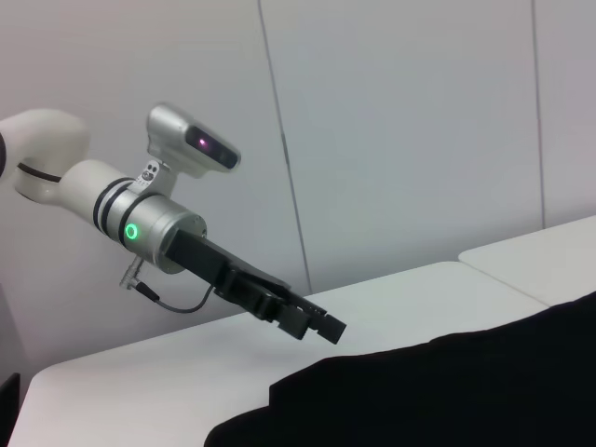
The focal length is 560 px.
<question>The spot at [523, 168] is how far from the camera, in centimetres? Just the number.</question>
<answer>90.9</answer>
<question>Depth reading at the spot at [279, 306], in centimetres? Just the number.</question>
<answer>50.3</answer>
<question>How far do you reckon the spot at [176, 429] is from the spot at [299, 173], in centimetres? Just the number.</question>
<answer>41.8</answer>
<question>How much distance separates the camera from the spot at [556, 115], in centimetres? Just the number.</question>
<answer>89.4</answer>
